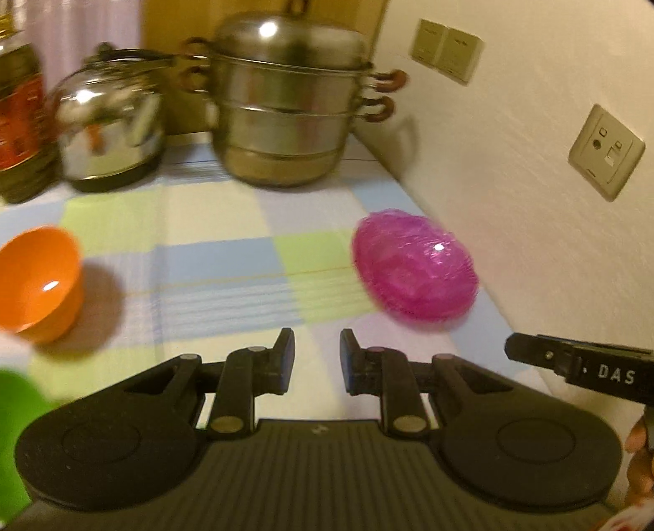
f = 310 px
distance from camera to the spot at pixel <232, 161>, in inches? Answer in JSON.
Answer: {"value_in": 18.8}
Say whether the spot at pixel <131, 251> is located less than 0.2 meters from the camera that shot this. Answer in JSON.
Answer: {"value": false}
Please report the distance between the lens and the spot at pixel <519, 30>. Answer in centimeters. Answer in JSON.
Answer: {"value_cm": 28.8}
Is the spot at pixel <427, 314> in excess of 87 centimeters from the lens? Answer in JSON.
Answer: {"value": false}
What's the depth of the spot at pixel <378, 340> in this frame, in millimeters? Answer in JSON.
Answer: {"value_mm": 362}
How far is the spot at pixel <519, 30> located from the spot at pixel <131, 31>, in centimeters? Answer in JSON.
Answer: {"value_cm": 66.9}
